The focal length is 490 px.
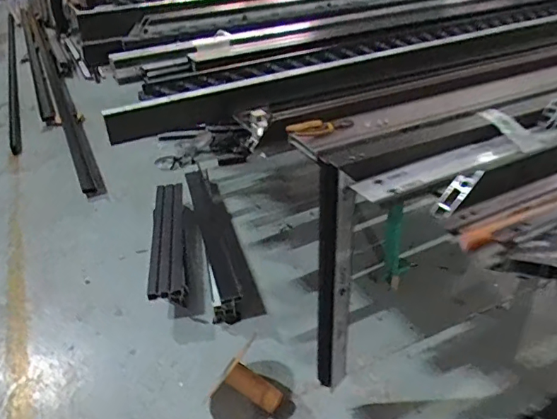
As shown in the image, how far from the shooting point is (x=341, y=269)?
1.184 meters

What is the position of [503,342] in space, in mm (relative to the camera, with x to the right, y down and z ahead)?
(787, 463, 1702)

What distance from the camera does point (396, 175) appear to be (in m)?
1.072

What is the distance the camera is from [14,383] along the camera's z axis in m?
1.661

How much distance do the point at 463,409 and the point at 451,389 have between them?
70 mm

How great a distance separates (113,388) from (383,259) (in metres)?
1.148

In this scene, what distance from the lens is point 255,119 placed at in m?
1.182

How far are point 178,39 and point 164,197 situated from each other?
0.839 metres

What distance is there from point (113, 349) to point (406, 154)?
126.4 centimetres

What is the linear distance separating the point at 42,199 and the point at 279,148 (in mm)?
1761

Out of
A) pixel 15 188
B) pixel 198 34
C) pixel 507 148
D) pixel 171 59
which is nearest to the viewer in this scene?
pixel 507 148

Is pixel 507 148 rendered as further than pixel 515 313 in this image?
No

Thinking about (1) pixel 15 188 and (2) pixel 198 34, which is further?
(1) pixel 15 188

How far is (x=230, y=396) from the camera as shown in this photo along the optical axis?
4.998 ft

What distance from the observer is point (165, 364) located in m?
1.650

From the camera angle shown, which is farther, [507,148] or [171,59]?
[171,59]

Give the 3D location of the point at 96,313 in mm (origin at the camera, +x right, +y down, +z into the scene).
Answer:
(-714, 409, 1912)

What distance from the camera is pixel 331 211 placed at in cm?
110.2

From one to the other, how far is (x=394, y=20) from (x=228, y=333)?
1222mm

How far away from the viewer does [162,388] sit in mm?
1593

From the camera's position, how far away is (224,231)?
88.79 inches

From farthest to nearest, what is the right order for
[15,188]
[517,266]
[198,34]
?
[15,188] > [198,34] > [517,266]

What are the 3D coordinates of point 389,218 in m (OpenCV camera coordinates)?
(0.478, 0.038, 2.091)
